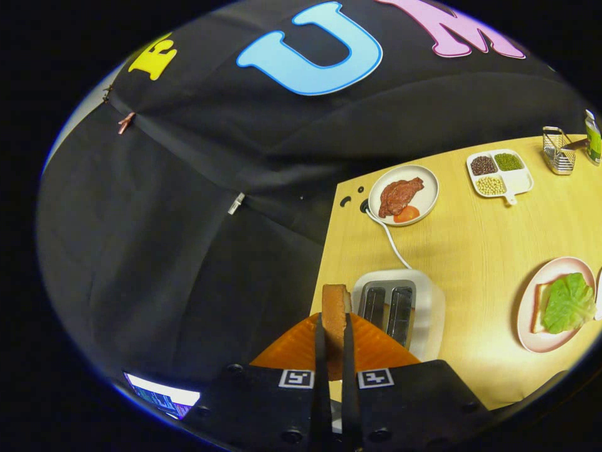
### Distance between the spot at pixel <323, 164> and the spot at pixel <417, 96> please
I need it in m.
0.432 meters.

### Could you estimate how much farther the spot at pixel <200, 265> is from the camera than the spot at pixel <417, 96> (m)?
0.320 meters.

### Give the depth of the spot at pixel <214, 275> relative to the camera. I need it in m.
0.704 meters.

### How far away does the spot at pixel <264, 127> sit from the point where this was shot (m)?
0.602 meters.

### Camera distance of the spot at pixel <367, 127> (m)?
0.519 meters.

